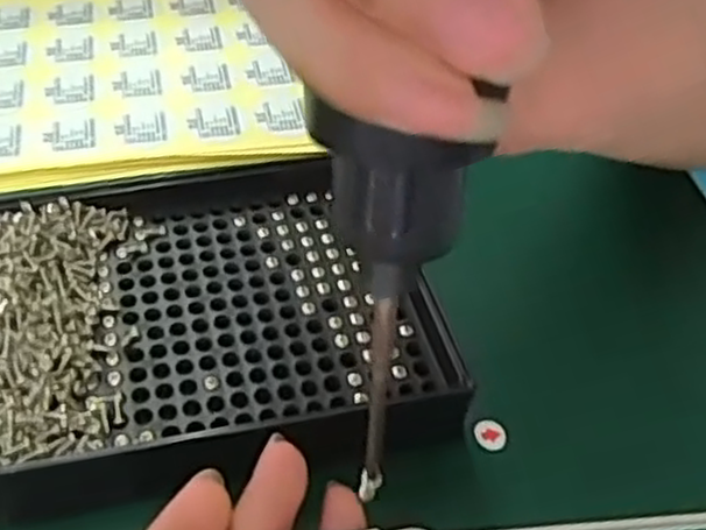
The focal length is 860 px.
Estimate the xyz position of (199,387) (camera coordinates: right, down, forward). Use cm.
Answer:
(-4.0, 3.1, 22.2)

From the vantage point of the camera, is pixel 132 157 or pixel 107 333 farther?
pixel 132 157

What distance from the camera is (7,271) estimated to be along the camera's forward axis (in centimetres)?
22.8

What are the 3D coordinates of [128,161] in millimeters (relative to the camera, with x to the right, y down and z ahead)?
(-78, -36, 290)

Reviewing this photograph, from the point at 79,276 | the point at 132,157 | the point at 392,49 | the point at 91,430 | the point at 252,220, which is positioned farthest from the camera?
the point at 132,157

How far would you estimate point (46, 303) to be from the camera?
0.23 m

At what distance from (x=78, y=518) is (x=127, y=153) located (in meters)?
0.13

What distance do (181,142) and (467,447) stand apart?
14.1 centimetres

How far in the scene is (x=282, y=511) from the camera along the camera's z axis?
0.643 feet

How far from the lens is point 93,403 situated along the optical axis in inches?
8.42

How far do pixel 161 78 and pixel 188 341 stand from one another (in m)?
0.13

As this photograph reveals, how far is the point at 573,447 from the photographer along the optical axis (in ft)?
0.78

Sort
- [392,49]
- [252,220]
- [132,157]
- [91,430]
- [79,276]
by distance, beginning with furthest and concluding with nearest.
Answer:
[132,157] → [252,220] → [79,276] → [91,430] → [392,49]

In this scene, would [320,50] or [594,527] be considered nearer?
[320,50]

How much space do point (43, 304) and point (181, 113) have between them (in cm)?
10.6

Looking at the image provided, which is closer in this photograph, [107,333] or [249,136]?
[107,333]

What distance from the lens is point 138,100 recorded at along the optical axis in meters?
0.31

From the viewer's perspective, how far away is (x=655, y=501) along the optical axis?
23.3 centimetres

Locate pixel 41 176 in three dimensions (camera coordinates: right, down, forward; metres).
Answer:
(-0.107, -0.030, 0.282)

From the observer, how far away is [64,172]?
0.931 feet

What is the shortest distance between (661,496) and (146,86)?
214mm

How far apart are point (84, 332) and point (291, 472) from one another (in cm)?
6.9

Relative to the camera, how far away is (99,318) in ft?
0.75
